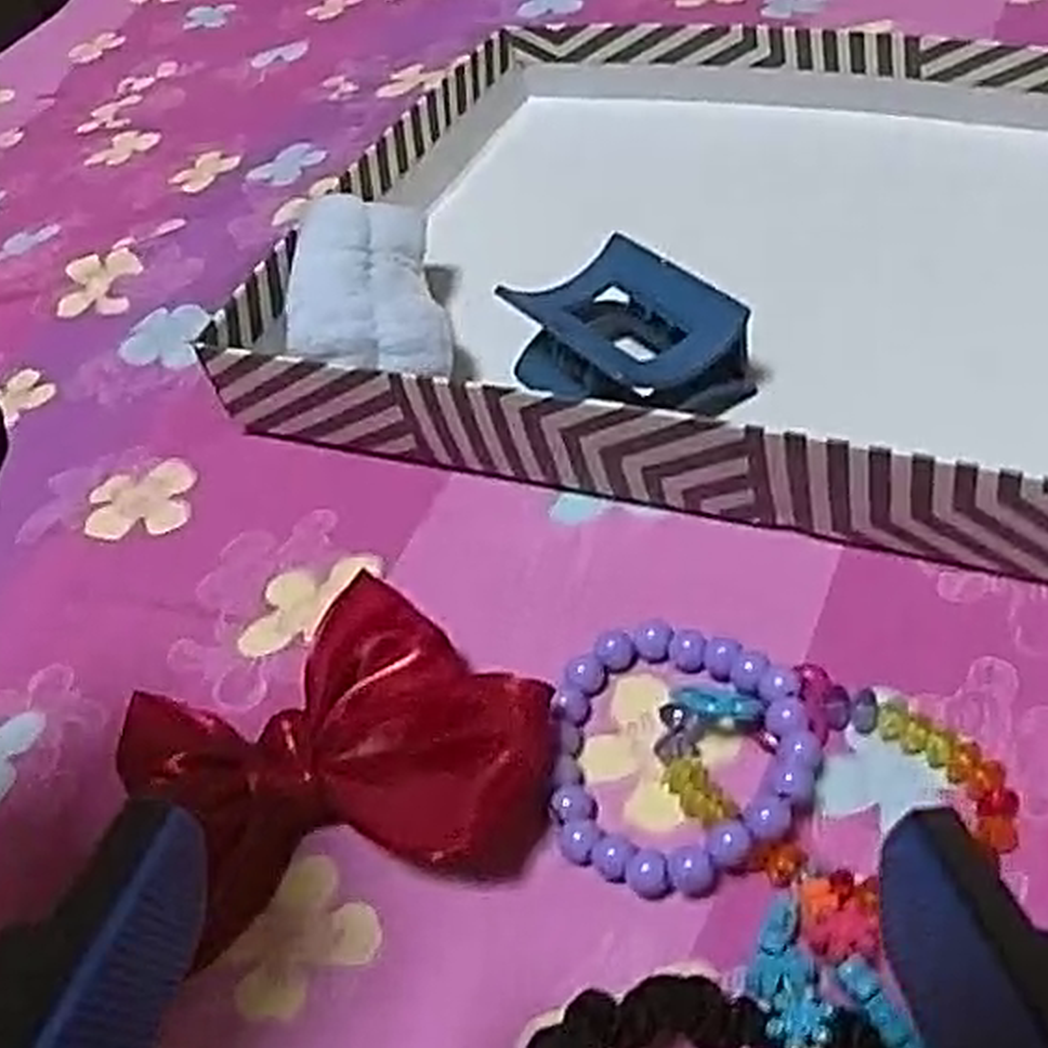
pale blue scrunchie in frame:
Yes.
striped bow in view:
No.
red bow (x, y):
(379, 757)
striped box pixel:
(770, 493)
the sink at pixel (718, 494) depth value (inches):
Sink not visible.
